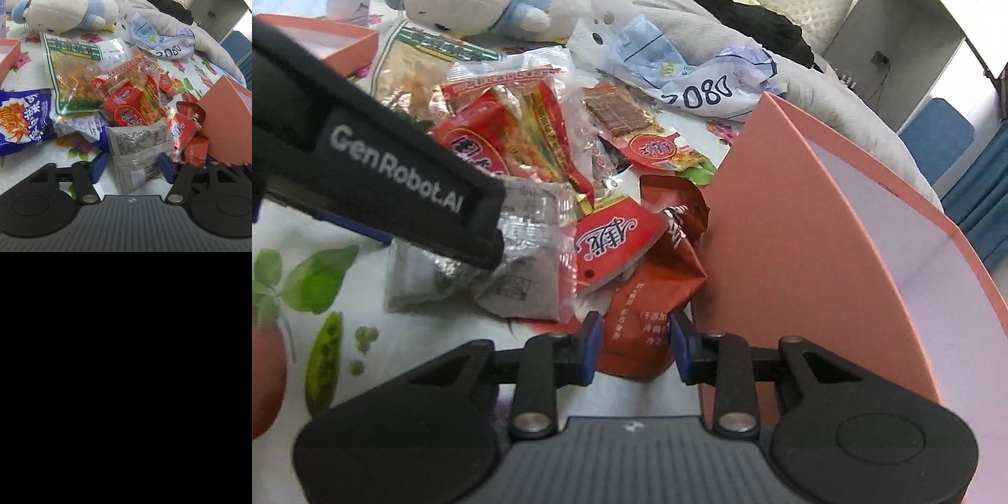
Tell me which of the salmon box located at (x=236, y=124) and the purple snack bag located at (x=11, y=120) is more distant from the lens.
The salmon box, by depth.
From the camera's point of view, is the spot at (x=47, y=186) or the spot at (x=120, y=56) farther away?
Probably the spot at (x=120, y=56).
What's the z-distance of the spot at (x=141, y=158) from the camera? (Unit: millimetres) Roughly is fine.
154 millimetres or so.
